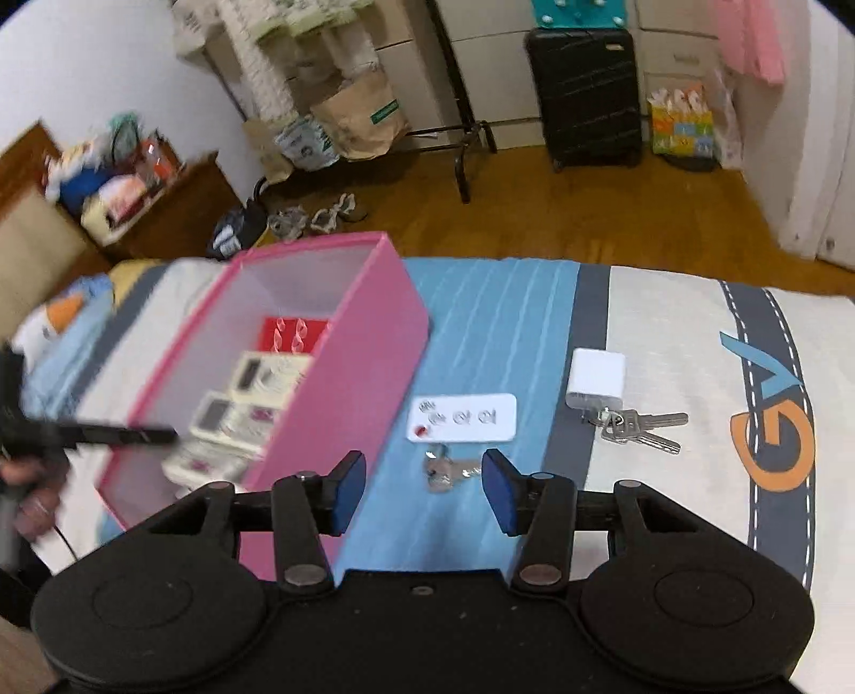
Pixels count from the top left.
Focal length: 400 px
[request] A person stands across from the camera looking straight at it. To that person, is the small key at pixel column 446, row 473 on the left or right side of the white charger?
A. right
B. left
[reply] A
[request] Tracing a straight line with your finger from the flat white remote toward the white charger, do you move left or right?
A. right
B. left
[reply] A
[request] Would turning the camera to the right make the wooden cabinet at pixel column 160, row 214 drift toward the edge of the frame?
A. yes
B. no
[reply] A
